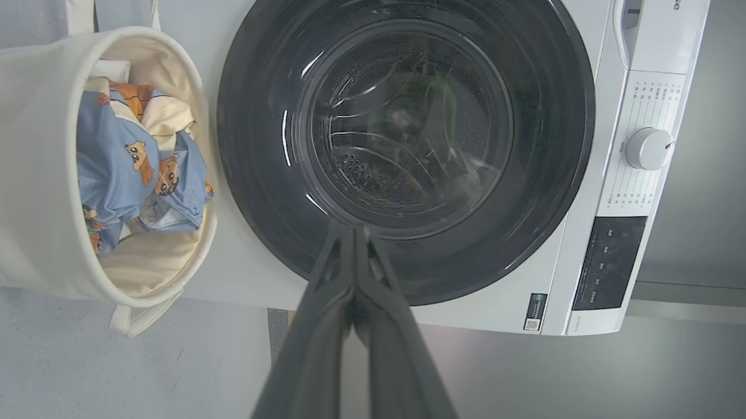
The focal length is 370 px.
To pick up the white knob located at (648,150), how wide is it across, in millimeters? About 53 millimeters, judging by the image.
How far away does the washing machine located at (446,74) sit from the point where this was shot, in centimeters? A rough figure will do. The camera is 49 centimeters from the washing machine located at (446,74).
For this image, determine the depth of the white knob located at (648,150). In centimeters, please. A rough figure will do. I'd say 45 centimeters.
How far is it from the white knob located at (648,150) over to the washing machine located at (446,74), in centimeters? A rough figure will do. Just about 27 centimeters.
